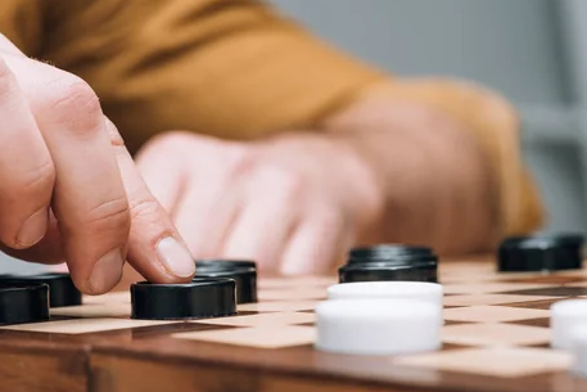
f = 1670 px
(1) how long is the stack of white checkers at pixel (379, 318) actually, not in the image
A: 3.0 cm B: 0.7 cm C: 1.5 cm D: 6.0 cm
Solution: A
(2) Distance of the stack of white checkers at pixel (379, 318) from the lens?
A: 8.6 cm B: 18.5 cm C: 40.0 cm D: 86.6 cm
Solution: C
